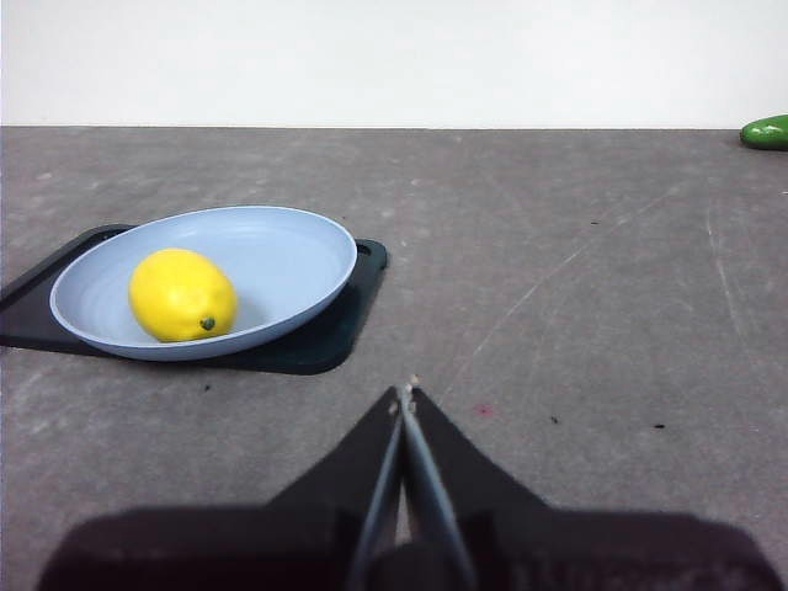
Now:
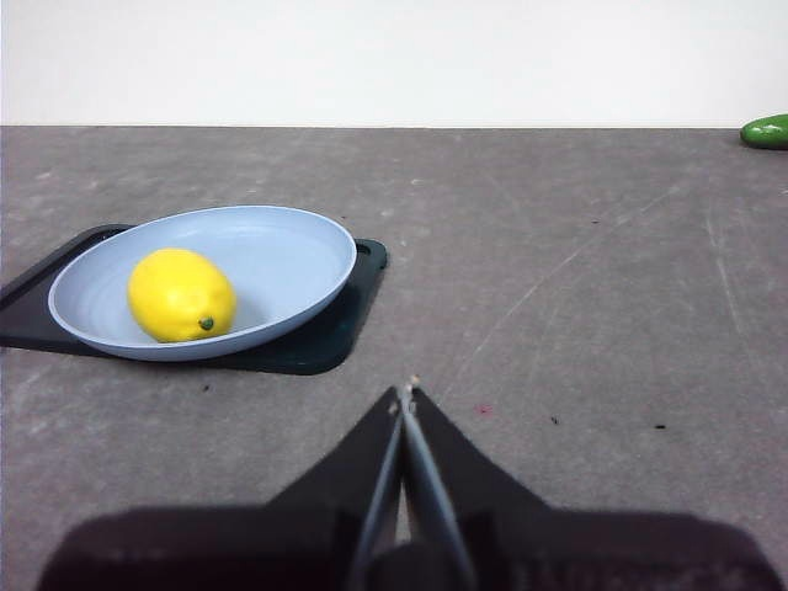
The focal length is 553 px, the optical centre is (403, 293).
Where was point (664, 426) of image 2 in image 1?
[663, 426]
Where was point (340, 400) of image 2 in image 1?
[340, 400]
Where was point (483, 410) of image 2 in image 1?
[483, 410]
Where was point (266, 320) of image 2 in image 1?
[266, 320]
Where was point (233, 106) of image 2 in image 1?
[233, 107]
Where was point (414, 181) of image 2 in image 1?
[414, 182]
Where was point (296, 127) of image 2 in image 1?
[296, 128]
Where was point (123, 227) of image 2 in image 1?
[124, 227]
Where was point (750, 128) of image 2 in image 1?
[750, 129]
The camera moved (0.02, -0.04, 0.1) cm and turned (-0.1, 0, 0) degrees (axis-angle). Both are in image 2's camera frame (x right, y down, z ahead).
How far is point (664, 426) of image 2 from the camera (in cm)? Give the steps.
In image 1: (663, 426)
Lens distortion: small
Without the rotation = (663, 426) rotated by (0.1, 0, 0) degrees = (663, 425)
Shift in x = 663 - 664 = -1 px, too small to triangulate
Depth ≈ 28.8 cm
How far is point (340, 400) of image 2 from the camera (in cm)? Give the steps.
In image 1: (340, 400)
Lens distortion: small
Without the rotation = (340, 400) rotated by (0.1, 0, 0) degrees = (340, 399)
Shift in y = 399 - 400 = -1 px, too small to triangulate
Depth ≈ 31.3 cm
